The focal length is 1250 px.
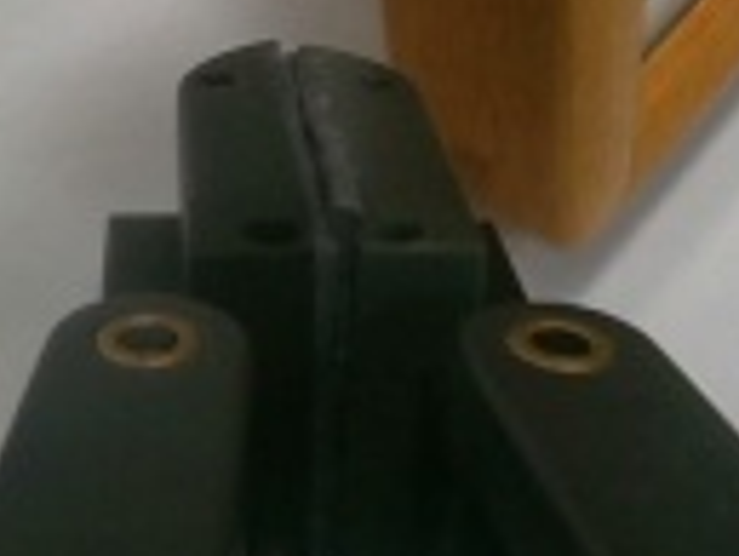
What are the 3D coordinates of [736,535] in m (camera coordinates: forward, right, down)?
(0.062, 0.017, 0.012)

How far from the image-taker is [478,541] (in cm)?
7.6

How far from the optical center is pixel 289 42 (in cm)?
14.0

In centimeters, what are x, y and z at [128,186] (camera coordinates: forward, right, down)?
(12.8, -2.5, -1.0)

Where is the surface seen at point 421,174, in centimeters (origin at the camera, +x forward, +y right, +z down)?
(8.7, 0.3, -0.7)

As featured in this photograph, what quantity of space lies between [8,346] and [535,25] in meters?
0.060

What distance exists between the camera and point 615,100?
99 millimetres

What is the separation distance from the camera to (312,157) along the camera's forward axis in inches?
3.52

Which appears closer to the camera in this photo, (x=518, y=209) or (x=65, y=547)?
(x=65, y=547)

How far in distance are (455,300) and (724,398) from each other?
0.064 m

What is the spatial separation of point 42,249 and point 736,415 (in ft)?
0.240

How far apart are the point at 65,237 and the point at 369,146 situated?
4.7 centimetres

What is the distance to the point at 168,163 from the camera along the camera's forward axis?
0.429 ft

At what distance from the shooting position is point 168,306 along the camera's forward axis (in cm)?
7.6

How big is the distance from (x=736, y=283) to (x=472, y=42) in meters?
0.060

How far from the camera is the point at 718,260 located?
142 millimetres

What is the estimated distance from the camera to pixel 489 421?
0.071 metres

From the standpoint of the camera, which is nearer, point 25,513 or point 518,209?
point 25,513

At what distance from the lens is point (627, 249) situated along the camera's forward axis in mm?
140

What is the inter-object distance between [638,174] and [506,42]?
0.085 ft
